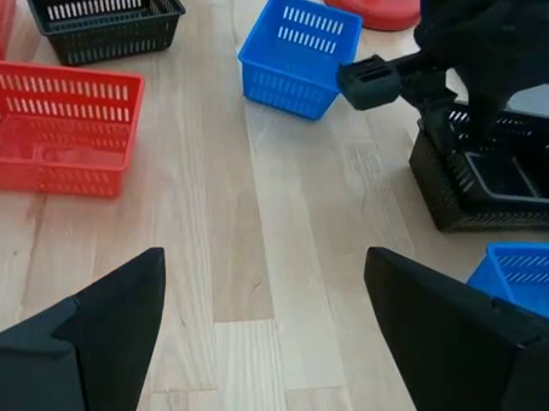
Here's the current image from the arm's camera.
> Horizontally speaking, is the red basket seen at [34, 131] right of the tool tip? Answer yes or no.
no
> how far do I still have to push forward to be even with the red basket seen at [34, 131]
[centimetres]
About 27.8 cm, forward only.
